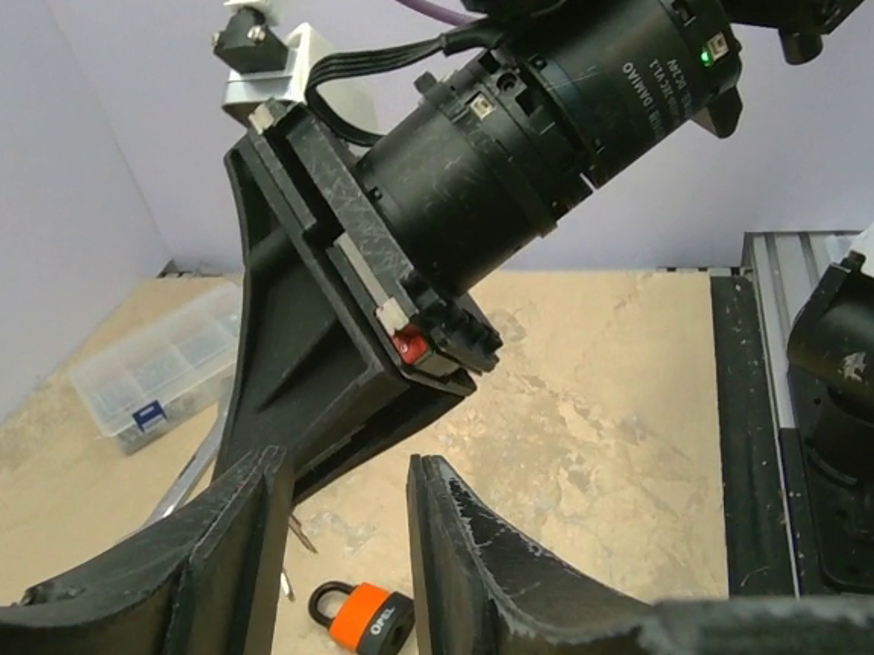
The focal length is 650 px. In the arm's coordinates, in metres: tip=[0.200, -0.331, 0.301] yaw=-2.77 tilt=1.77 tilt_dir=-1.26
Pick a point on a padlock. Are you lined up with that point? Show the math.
Padlock: at (369, 628)
Going straight down, the gripper lands: below the image
Gap right in the image ≈ -0.061 m
Gap up in the image ≈ 0.121 m
Image right, in the arm's axes = (cos(yaw), sin(yaw)) = (cos(-2.77), sin(-2.77)) = (-0.932, -0.363)
Image up, in the arm's axes = (-sin(yaw), cos(yaw)) = (0.363, -0.932)
Move = gap right * image right + gap up * image up = -0.061 * (-0.932, -0.363) + 0.121 * (0.363, -0.932) = (0.101, -0.091) m
Goal = tip + move = (0.200, -0.331) + (0.101, -0.091) = (0.301, -0.422) m
Length of the move = sqrt(0.101^2 + (-0.091)^2) = 0.136 m
Lined up (within 0.02 m)? 0.136 >= 0.02, so no
